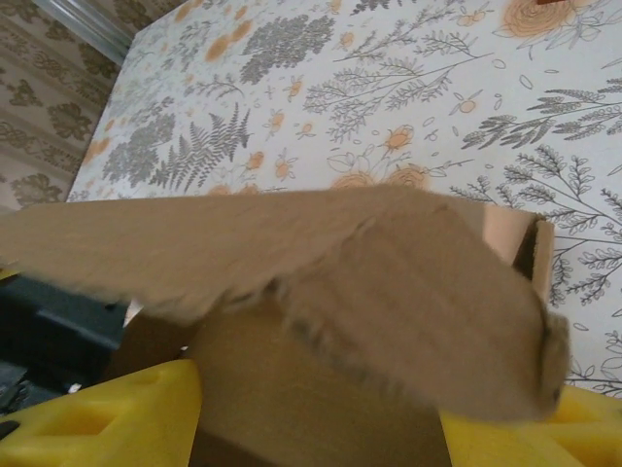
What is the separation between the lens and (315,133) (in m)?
0.317

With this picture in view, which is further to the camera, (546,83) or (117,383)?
(546,83)

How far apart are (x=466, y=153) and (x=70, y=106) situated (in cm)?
69.7

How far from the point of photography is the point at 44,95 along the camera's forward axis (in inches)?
24.79

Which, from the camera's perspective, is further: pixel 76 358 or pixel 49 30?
pixel 49 30

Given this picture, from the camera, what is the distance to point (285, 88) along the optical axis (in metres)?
0.365

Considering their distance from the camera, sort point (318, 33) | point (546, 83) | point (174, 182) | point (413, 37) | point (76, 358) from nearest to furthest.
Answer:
point (76, 358) → point (546, 83) → point (413, 37) → point (318, 33) → point (174, 182)

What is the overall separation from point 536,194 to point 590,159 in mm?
30

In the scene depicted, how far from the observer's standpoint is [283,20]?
413mm

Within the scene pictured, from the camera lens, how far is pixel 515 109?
227 millimetres

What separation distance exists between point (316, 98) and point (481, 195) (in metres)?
0.177

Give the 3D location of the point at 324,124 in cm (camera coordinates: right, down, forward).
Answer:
(0.9, -9.1, 31.6)

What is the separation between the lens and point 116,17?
0.681 m

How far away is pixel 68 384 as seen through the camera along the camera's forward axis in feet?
0.526

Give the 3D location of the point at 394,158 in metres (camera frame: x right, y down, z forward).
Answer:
(0.056, -0.052, 0.264)

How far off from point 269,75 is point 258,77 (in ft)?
0.057

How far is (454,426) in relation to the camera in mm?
84

